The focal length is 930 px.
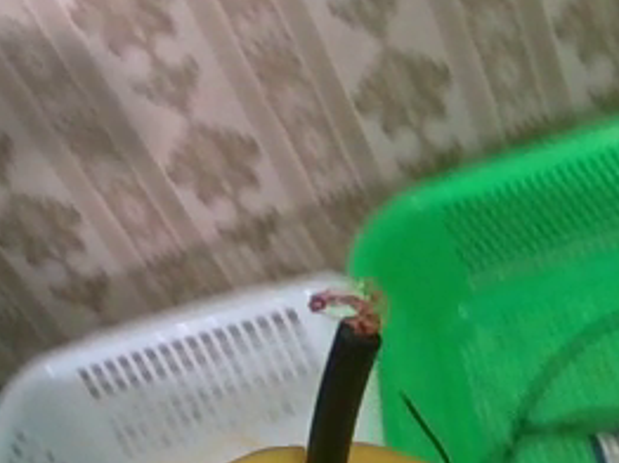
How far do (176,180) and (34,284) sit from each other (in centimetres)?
14.8

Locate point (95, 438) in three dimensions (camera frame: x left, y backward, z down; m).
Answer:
(0.151, -0.668, 0.145)

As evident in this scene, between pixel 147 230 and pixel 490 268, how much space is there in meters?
0.250

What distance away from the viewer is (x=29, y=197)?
65.7 centimetres

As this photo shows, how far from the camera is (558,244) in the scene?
25.66 inches

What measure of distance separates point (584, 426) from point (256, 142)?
28.0 centimetres

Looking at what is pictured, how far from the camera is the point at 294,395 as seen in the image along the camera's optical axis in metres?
0.648

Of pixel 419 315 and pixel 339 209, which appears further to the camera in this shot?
pixel 339 209

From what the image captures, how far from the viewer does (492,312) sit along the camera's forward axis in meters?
0.658

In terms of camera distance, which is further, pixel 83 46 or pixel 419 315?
pixel 419 315

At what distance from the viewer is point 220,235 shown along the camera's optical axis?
2.269ft

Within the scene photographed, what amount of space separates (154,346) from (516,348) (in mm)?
243

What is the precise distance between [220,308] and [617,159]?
0.922 ft

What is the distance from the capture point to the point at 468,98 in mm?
630

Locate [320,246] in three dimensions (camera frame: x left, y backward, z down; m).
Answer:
(-0.008, -0.705, 0.010)

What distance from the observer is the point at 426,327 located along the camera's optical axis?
2.101 feet

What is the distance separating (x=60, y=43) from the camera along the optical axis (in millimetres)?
582

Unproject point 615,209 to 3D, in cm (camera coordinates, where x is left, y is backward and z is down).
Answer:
(-21.0, -63.4, -1.6)

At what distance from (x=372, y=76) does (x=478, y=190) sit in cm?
10.5

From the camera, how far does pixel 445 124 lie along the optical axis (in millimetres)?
642

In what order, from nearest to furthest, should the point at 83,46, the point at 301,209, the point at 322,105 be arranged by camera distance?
the point at 83,46, the point at 322,105, the point at 301,209

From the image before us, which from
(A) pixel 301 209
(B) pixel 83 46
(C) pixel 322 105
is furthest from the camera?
(A) pixel 301 209

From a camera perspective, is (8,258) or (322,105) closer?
(322,105)
